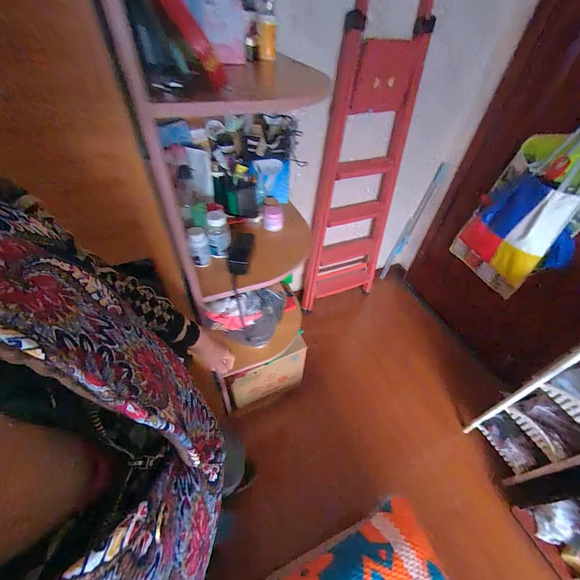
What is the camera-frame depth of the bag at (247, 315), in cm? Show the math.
Opposite edges: (206, 317), (290, 295)
Actual size across the view ≈ 31.3 cm
Size in pixels = √((290 - 206)² + (317 - 295)²) = 87 px
Focal length ≈ 280 px
Distance from the camera = focal length · actual size / size in pixels = 280 · 31.3 / 87 = 100.7 cm
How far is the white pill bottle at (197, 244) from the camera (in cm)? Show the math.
Opposite edges: (194, 226), (203, 267)
Actual size across the view ≈ 11.0 cm
Size in pixels = √((203 - 194)² + (267 - 226)²) = 42 px
Distance from the camera = focal length · actual size / size in pixels = 280 · 11.0 / 42 = 73.3 cm
